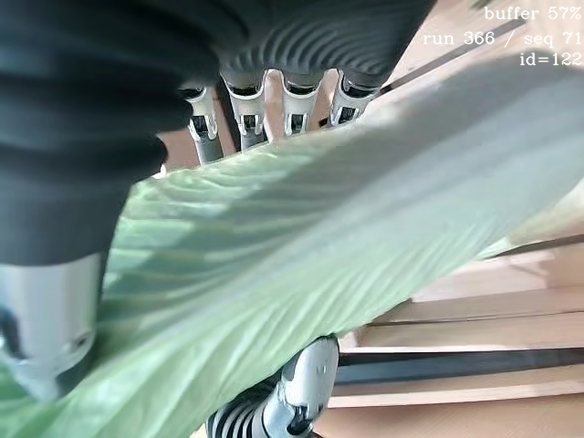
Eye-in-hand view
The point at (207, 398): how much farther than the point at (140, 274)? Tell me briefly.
Around 27 mm deeper.
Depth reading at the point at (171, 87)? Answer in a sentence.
That's 62 mm.
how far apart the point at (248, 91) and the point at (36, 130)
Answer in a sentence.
It's about 92 mm.
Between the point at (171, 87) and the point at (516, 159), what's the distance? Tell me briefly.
Estimated: 140 mm.
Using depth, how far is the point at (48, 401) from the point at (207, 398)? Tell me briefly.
Close to 55 mm.
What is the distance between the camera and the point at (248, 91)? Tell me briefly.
Roughly 125 mm from the viewpoint.
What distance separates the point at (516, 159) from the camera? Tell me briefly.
Roughly 124 mm from the viewpoint.
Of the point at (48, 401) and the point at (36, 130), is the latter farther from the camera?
No.
